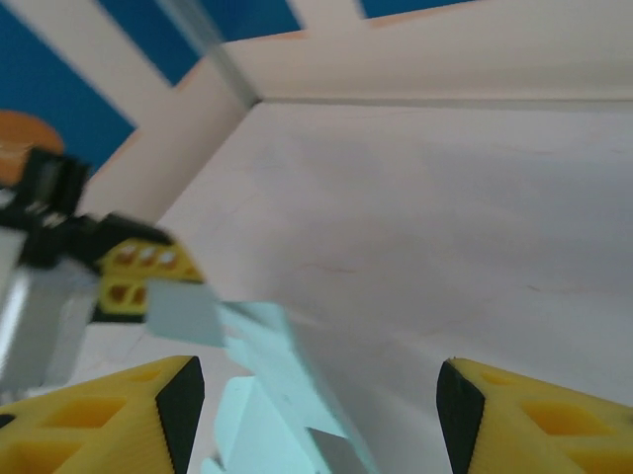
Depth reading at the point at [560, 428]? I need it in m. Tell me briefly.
0.07 metres, roughly.
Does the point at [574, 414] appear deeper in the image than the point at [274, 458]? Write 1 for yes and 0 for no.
0
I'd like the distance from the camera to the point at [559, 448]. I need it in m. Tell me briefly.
Around 0.06 metres.
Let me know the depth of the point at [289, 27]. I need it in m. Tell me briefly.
About 0.65 metres.
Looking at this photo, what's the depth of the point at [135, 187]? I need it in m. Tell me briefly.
Around 0.78 metres.
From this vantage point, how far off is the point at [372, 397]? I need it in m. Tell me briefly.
Around 0.37 metres.
